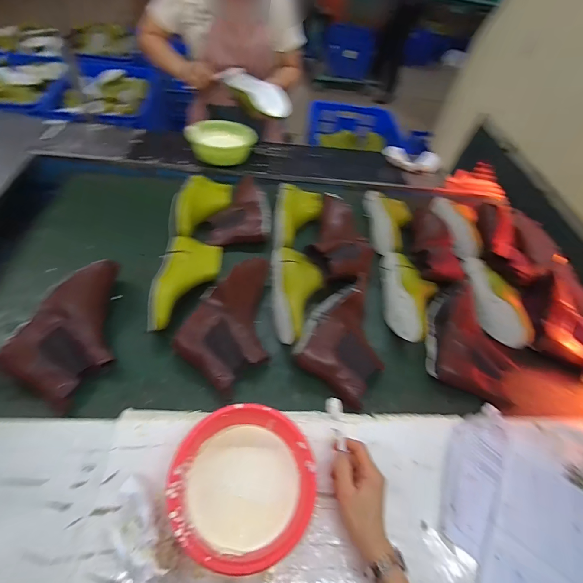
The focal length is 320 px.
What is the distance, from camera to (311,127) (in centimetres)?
161.7

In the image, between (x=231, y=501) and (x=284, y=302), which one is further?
(x=284, y=302)

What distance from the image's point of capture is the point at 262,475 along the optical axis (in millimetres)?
476

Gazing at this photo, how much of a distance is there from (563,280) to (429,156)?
1.938ft

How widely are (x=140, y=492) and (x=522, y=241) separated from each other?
3.535 ft

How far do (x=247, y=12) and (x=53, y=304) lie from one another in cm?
105.3

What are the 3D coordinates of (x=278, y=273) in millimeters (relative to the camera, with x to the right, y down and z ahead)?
(-28, -38, 704)

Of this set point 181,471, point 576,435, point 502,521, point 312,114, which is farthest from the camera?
point 312,114

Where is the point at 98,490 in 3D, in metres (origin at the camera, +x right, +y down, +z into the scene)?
(-0.278, 0.287, 0.462)

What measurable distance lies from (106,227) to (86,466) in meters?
0.824

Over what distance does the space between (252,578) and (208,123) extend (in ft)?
3.513

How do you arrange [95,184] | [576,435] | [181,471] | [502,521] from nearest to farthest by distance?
[181,471] < [502,521] < [576,435] < [95,184]

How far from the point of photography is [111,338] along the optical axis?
62.0 centimetres

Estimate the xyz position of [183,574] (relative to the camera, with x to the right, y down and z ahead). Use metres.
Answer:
(-0.139, 0.364, 0.413)

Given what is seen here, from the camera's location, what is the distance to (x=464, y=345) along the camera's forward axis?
26.46 inches

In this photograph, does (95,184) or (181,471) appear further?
(95,184)

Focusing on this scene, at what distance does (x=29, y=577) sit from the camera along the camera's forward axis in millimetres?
399

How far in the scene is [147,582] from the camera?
38.4 centimetres

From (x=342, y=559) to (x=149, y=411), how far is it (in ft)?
1.210

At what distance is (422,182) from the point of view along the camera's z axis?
3.639 feet

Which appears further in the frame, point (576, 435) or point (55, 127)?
point (55, 127)

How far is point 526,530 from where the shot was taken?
0.494 metres

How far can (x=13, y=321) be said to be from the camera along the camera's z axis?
668 mm
